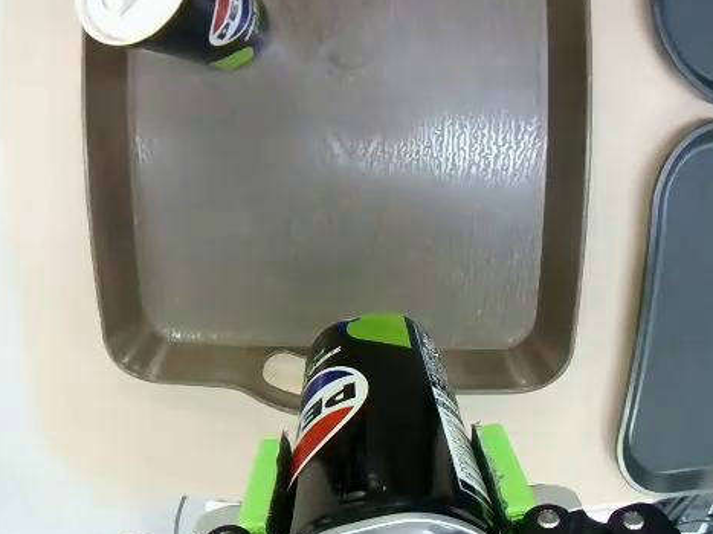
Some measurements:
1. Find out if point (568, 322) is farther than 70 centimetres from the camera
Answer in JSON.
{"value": false}
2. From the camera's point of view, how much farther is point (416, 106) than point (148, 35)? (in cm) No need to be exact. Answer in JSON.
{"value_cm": 11}
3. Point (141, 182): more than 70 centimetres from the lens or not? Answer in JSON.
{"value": false}
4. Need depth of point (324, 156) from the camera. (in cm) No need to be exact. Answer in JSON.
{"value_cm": 31}
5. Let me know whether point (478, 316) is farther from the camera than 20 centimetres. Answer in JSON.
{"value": true}
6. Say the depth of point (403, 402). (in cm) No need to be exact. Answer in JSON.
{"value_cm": 13}
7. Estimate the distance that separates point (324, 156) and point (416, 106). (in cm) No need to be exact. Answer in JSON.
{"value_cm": 6}
